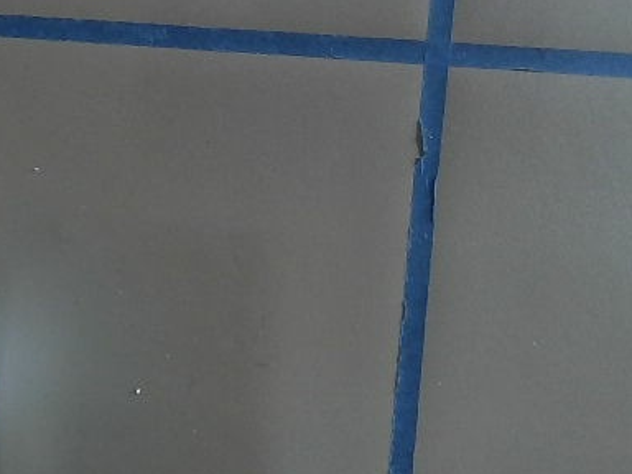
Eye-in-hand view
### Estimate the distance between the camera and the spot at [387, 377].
approx. 33.4 cm

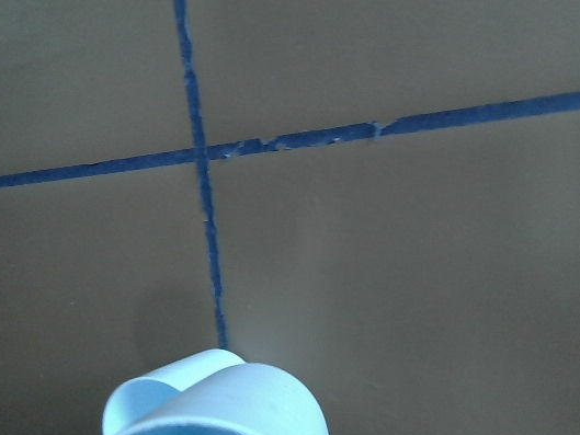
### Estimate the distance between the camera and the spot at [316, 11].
approx. 32.1 cm

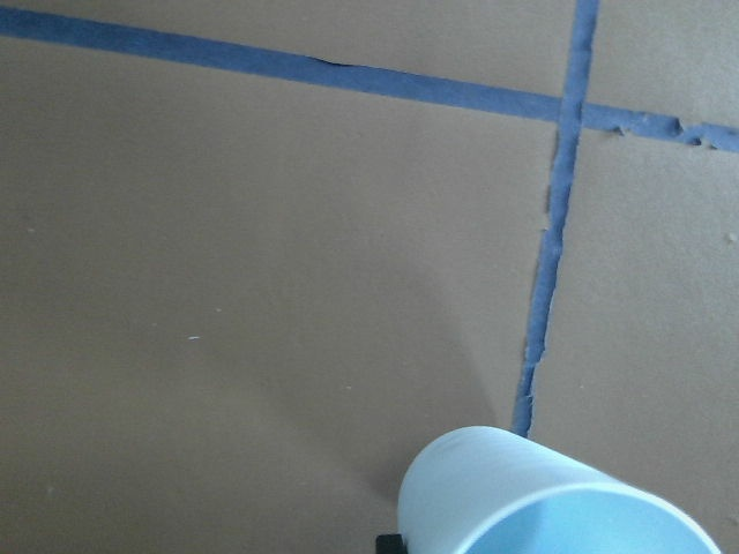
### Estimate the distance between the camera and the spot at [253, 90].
approx. 19.8 cm

